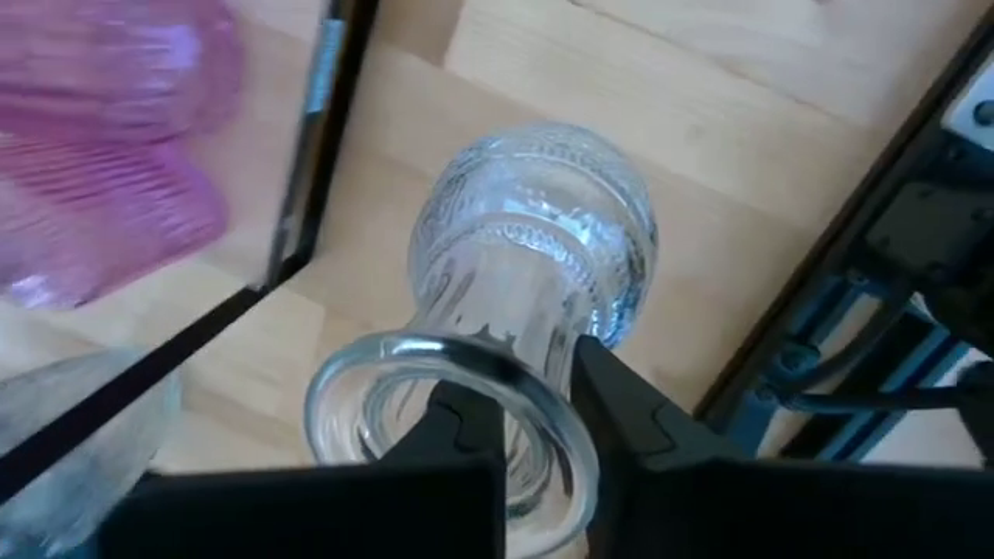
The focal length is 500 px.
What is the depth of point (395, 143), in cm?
24.0
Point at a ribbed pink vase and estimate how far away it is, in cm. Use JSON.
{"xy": [112, 208], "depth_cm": 16.8}
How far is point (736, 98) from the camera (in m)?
0.210
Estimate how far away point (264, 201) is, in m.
0.212
